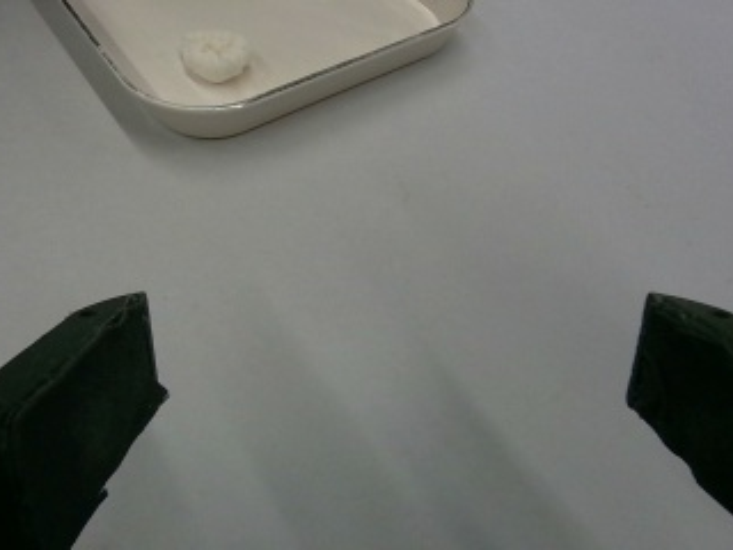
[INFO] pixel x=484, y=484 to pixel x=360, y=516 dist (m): 0.03
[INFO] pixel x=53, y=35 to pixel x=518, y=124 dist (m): 0.19
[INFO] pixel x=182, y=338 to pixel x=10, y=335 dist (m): 0.04
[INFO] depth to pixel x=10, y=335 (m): 0.13
